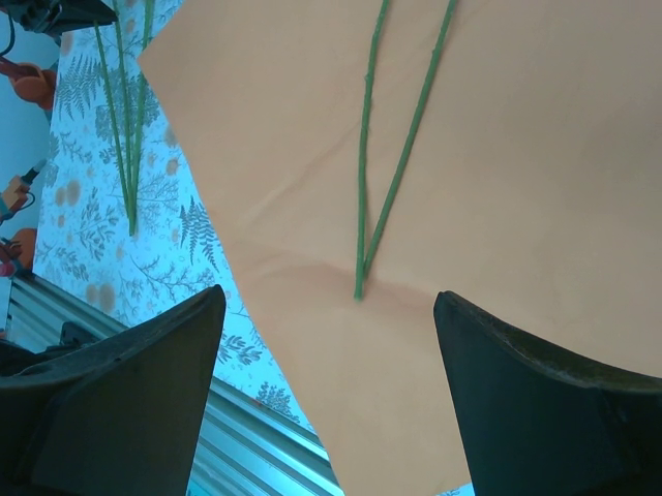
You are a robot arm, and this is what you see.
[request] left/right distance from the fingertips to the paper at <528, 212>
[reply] 13.1 centimeters to the right
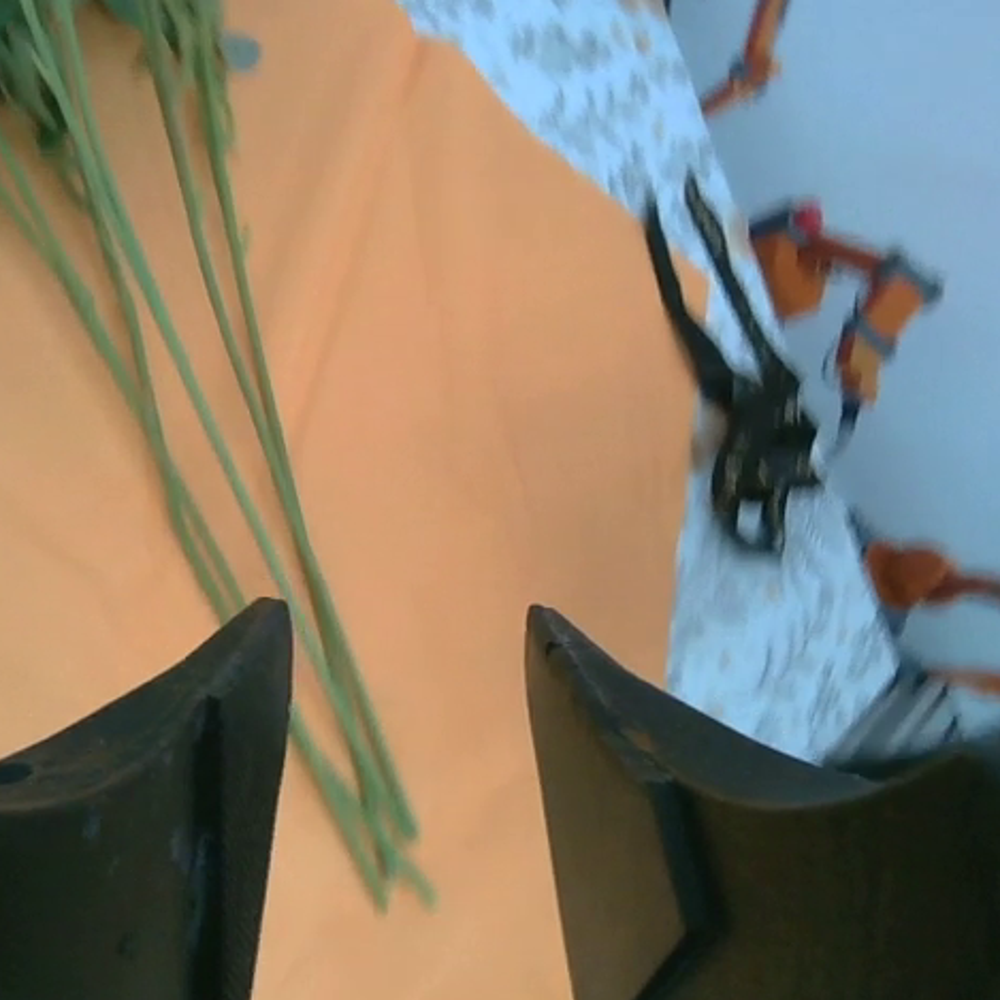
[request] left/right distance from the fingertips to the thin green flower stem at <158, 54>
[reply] 11.4 centimeters to the left
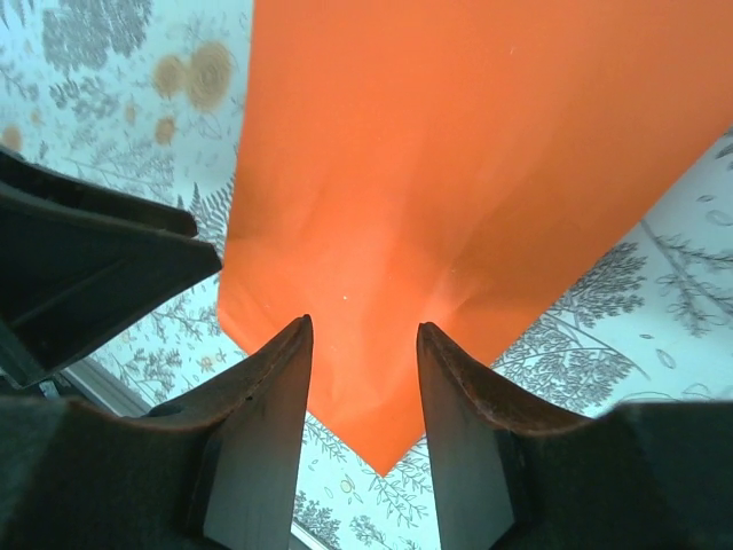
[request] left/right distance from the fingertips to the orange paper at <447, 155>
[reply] 3.4 centimeters to the right
